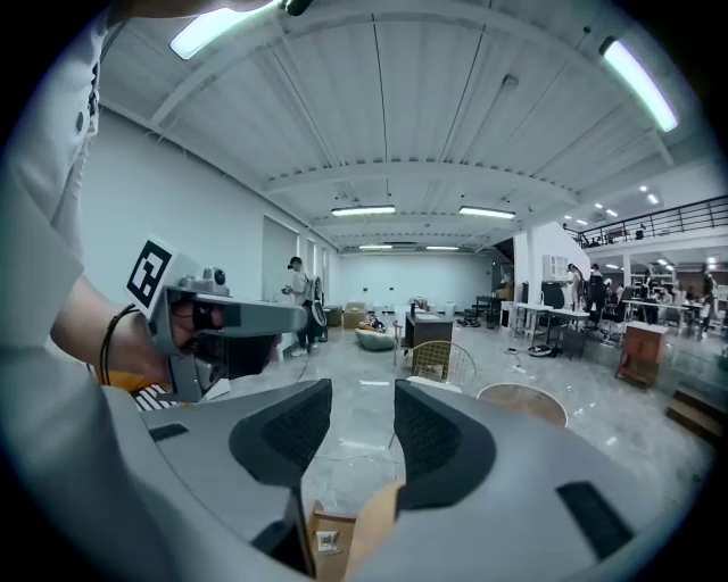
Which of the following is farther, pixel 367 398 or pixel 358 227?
pixel 358 227

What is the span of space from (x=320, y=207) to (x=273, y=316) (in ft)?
12.938

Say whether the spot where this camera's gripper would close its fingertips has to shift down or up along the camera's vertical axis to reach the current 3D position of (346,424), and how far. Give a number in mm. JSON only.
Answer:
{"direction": "down", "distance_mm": 1072}

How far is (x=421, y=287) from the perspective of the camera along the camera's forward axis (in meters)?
5.521

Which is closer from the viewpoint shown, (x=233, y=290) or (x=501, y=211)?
(x=233, y=290)

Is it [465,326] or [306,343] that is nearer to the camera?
[306,343]

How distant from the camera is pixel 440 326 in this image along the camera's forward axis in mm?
1915

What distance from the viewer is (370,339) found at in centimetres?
302.9

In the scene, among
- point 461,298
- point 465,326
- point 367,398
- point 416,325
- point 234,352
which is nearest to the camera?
point 234,352

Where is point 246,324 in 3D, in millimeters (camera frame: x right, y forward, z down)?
(-100, 126, 25)

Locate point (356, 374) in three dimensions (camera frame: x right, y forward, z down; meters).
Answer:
(-0.117, 2.182, 1.082)

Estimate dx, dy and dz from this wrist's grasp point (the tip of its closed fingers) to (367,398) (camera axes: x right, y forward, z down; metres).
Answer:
(0.035, 1.556, 1.057)

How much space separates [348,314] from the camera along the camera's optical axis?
15.417 feet

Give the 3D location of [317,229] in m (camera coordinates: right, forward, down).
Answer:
(-1.312, 4.487, -1.809)

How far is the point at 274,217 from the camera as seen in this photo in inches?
116.03

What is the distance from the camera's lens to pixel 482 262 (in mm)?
5241

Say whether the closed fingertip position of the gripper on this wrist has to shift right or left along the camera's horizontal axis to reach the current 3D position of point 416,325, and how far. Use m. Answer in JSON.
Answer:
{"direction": "right", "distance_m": 0.613}

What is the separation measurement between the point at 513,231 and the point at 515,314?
7.644 feet

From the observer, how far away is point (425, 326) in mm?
1937

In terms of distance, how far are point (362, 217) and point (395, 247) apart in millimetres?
1727

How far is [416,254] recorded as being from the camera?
5.471 meters

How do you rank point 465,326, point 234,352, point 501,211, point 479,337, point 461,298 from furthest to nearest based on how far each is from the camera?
point 461,298, point 465,326, point 479,337, point 501,211, point 234,352

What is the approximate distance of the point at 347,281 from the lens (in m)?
5.783

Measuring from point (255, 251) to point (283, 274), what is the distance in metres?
0.912

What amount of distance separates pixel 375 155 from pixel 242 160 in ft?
5.978

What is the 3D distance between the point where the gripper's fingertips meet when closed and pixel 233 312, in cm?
11.0

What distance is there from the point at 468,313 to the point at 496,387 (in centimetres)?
521.1
